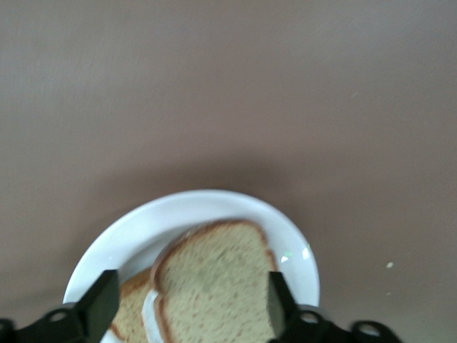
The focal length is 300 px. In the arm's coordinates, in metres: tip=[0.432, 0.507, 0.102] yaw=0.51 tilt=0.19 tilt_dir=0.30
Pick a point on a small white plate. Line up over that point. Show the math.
Small white plate: at (137, 231)
Where the gripper would land: (183, 238)
Gap right in the picture ≈ -0.036 m
Gap up in the picture ≈ 0.004 m
Picture right, in the arm's axes = (cos(yaw), sin(yaw)) = (cos(0.51), sin(0.51)) = (0.873, 0.488)
Picture up, in the arm's axes = (-sin(yaw), cos(yaw)) = (-0.488, 0.873)
Move = gap right × picture right + gap up × picture up = -0.036 × (0.873, 0.488) + 0.004 × (-0.488, 0.873) = (-0.033, -0.014) m
Target = tip + move = (0.432, 0.507) + (-0.033, -0.014) = (0.399, 0.493) m
Distance to move = √((-0.033)² + (-0.014)²) = 0.036 m
Already lined up (within 0.02 m)? 0.036 ≥ 0.02, so no
